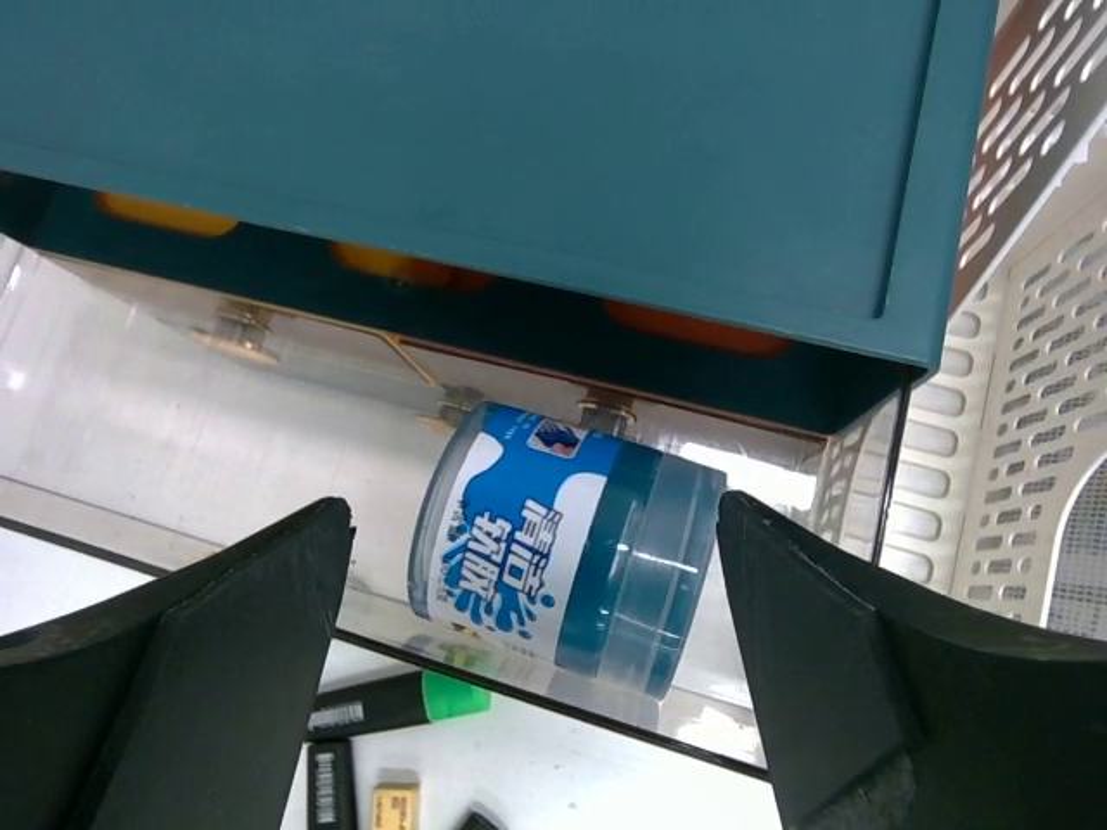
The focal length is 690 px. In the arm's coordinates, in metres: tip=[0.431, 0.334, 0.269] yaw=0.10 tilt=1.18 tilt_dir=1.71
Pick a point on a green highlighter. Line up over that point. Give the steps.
Green highlighter: at (412, 699)
Spot straight below the gripper: (541, 518)
Error right in the picture ≈ -0.097 m
Error up in the picture ≈ -0.057 m
Picture right, in the arm's axes = (cos(yaw), sin(yaw)) = (cos(0.10), sin(0.10)) = (0.995, 0.100)
Picture up, in the arm's axes = (-sin(yaw), cos(yaw)) = (-0.100, 0.995)
Move = error right × picture right + error up × picture up = -0.097 × (0.995, 0.100) + (-0.057) × (-0.100, 0.995) = (-0.091, -0.066) m
Target = tip + move = (0.431, 0.334) + (-0.091, -0.066) = (0.340, 0.268) m
Distance to move = √((-0.091)² + (-0.066)²) = 0.112 m
Lined up before the move (within 0.02 m)? 0.112 ≥ 0.02, so no
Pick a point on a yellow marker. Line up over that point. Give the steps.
Yellow marker: at (393, 799)
Spot straight below the gripper: (541, 518)
Error right in the picture ≈ -0.107 m
Error up in the picture ≈ -0.106 m
Picture right, in the arm's axes = (cos(yaw), sin(yaw)) = (cos(0.10), sin(0.10)) = (0.995, 0.100)
Picture up, in the arm's axes = (-sin(yaw), cos(yaw)) = (-0.100, 0.995)
Move = error right × picture right + error up × picture up = -0.107 × (0.995, 0.100) + (-0.106) × (-0.100, 0.995) = (-0.096, -0.116) m
Target = tip + move = (0.431, 0.334) + (-0.096, -0.116) = (0.335, 0.218) m
Distance to move = √((-0.096)² + (-0.116)²) = 0.151 m
Lined up before the move (within 0.02 m)? 0.151 ≥ 0.02, so no
